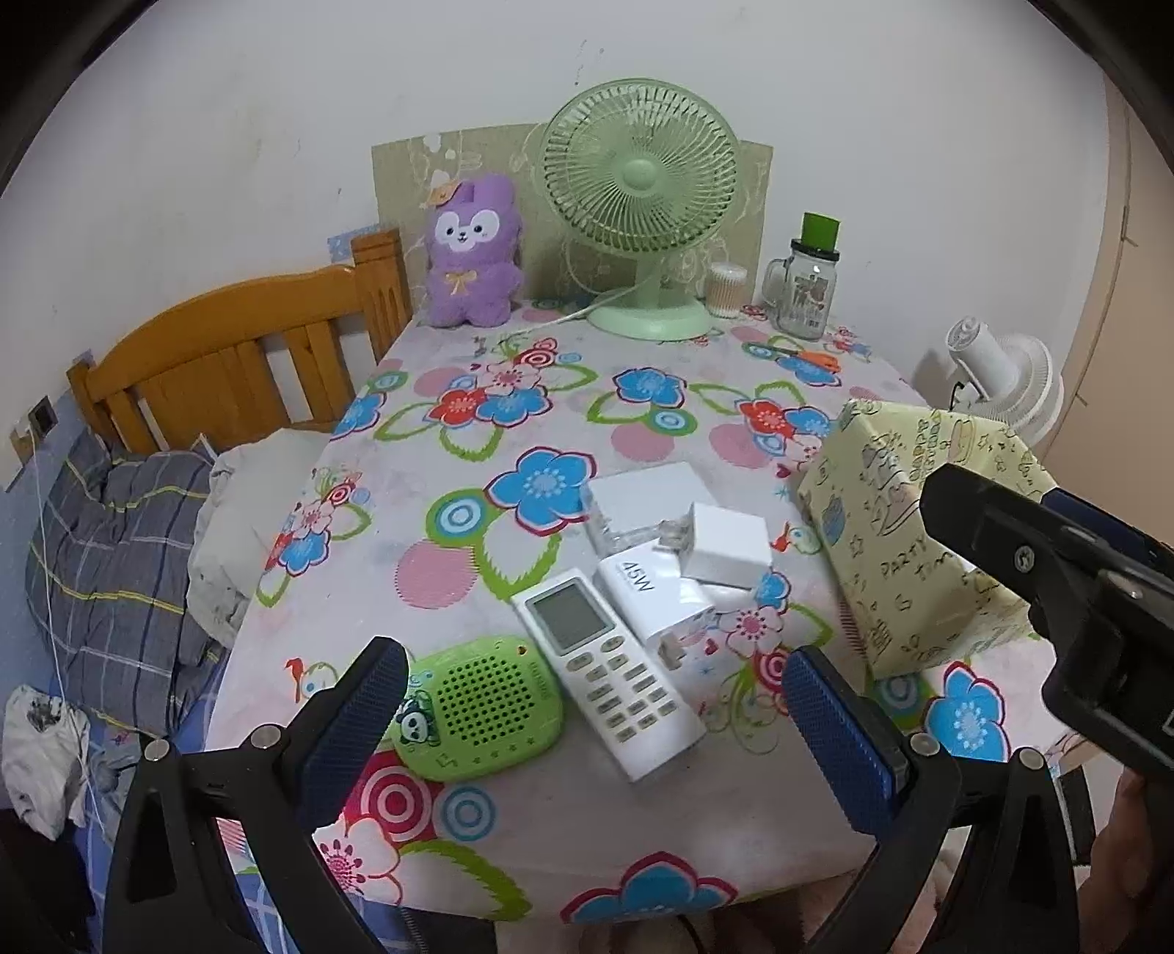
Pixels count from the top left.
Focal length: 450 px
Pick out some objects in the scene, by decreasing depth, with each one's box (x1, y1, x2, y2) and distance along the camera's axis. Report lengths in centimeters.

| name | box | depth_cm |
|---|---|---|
| cotton swab container | [705, 262, 748, 318] | 58.0 |
| glass mason jar | [762, 239, 839, 340] | 53.1 |
| purple plush toy | [426, 174, 523, 327] | 50.0 |
| green desk fan | [541, 79, 740, 341] | 35.4 |
| white power adapter | [597, 542, 716, 652] | 24.7 |
| white power adapter | [679, 502, 771, 589] | 23.4 |
| green speaker | [381, 636, 563, 782] | 21.2 |
| white remote control | [512, 569, 706, 782] | 20.8 |
| yellow patterned box | [799, 400, 1055, 677] | 18.3 |

